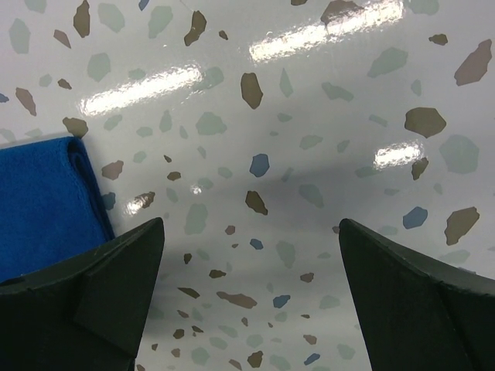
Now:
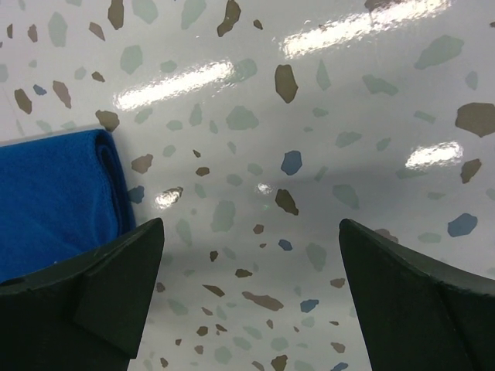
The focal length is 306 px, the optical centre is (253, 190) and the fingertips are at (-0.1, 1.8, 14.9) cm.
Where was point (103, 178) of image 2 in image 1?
[78, 184]
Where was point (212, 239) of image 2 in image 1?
[185, 242]
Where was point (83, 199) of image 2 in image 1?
[54, 206]
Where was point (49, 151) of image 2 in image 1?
[16, 159]
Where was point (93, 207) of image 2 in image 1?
[66, 214]
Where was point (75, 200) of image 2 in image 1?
[46, 207]
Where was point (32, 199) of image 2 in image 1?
out of view
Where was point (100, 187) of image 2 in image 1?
[76, 193]
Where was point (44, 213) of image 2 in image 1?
[11, 223]
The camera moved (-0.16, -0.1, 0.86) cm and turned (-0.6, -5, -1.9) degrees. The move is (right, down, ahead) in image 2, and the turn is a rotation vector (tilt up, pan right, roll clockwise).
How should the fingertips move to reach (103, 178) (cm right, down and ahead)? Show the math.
Match in image 1: (78, 184)
Lens distortion: small
With the camera's turn undone = (78, 184) rotated by (0.6, 5, 1.9) degrees = (112, 176)
Parallax in x = 112 - 103 = 9 px, too small to triangulate
Depth by eye ≈ 21.1 cm
Right of the camera ≈ -10.5 cm
Down from the camera ≈ -0.8 cm
From the fingertips = (right, down, depth) - fingertips = (-10.5, -0.8, 21.1) - (-0.1, 1.8, 14.9) = (-10.4, -2.6, 6.2) cm
Between the fingers? no
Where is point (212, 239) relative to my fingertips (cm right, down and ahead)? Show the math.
Match in image 1: (185, 242)
Lens distortion: small
With the camera's turn undone = (185, 242) rotated by (0.6, 5, 1.9) degrees = (211, 236)
Parallax in y = 236 - 239 = -3 px, too small to triangulate
Depth by eye ≈ 22.1 cm
Right of the camera = (x - centre x) * depth / focal length = (212 - 253) * 22.1 / 306 = -3.0 cm
Down from the camera = (y - centre y) * depth / focal length = (239 - 190) * 22.1 / 306 = 3.5 cm
From the fingertips = (right, down, depth) - fingertips = (-3.0, 3.5, 22.1) - (-0.1, 1.8, 14.9) = (-2.9, 1.7, 7.2) cm
Between the fingers? no
